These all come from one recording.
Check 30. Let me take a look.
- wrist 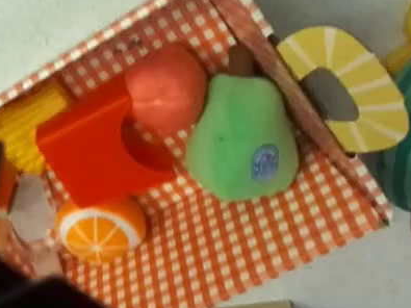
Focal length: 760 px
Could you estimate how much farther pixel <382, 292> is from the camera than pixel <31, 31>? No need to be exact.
11 centimeters
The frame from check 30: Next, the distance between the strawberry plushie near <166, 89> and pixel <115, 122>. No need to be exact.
4 centimeters
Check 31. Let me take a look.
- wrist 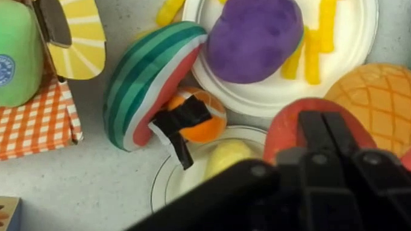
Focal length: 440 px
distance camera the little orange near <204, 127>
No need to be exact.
37 centimeters
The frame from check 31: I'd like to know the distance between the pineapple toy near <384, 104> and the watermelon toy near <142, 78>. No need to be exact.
19 centimeters
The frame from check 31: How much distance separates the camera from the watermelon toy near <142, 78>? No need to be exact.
34 centimeters
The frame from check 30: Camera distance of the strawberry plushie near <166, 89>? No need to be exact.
45 centimeters
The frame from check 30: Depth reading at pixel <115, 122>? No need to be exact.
46 centimeters
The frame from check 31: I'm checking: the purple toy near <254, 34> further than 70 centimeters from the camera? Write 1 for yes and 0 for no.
0
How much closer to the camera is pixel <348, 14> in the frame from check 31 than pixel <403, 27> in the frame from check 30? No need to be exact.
12 centimeters
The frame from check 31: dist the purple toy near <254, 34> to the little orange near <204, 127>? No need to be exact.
9 centimeters
